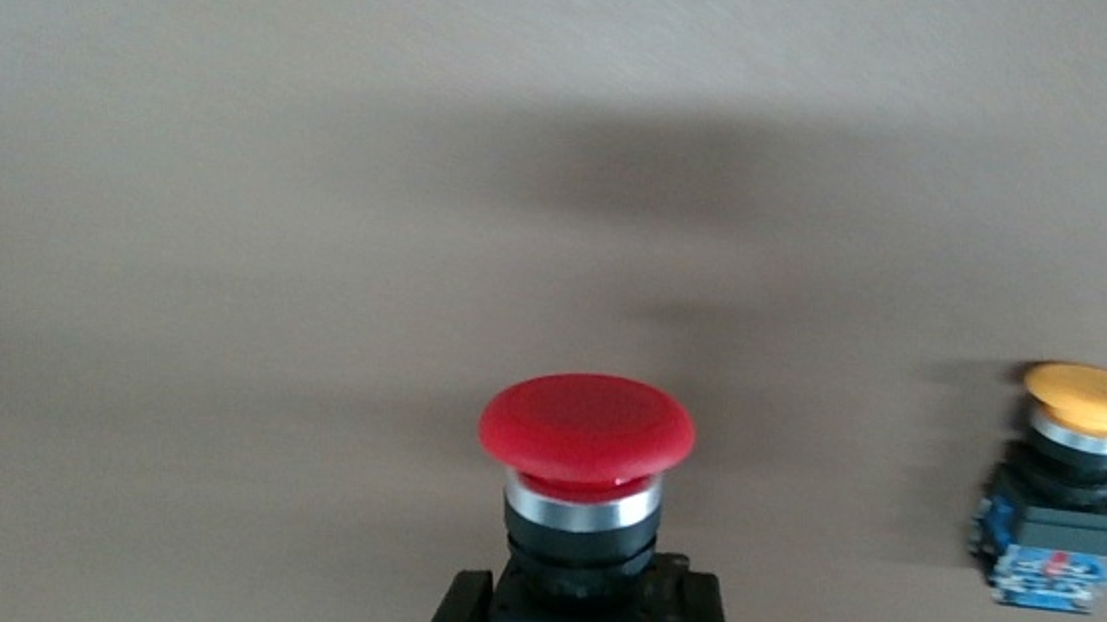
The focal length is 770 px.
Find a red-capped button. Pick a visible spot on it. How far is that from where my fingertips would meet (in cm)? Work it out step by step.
Where the fingertips would meet: at (590, 620), depth: about 16.4 cm
Red-capped button: at (581, 432), depth: about 13.4 cm
Forward = object depth - fingertip depth = 13.4 - 16.4 = -3.0 cm
Right of the fingertips: about 0.0 cm
Down from the fingertips: about -4.4 cm
Straight-line distance = sqrt(forward^2 + right^2 + down^2) = sqrt((-3.0)^2 + 0.0^2 + (-4.4)^2) = 5.3 cm
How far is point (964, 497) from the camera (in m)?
0.280
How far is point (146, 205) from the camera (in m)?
0.260
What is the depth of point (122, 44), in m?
0.244
